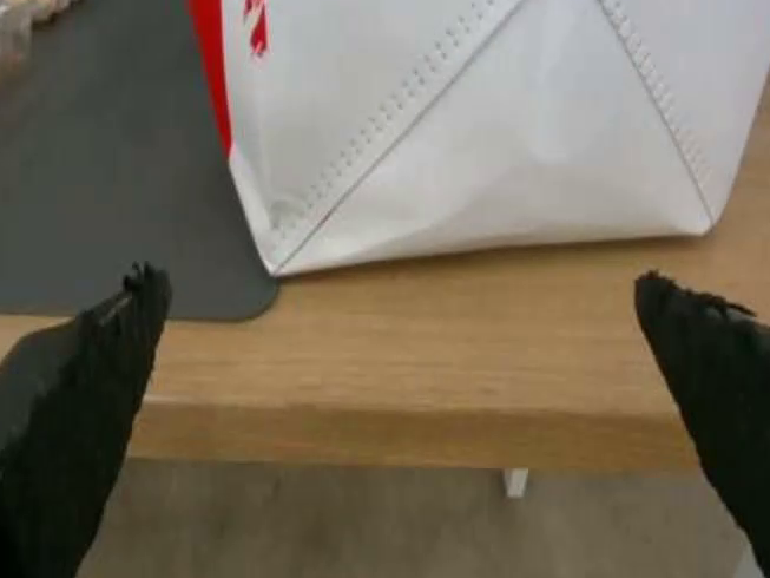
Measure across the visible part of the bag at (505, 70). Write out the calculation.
Physical size ≈ 22.9 cm
Opposite edges: (205, 70), (769, 70)
Apparent size = 769 − 205 = 564 px
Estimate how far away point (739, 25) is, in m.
0.214
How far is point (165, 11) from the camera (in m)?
0.472
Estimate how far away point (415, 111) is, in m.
0.210
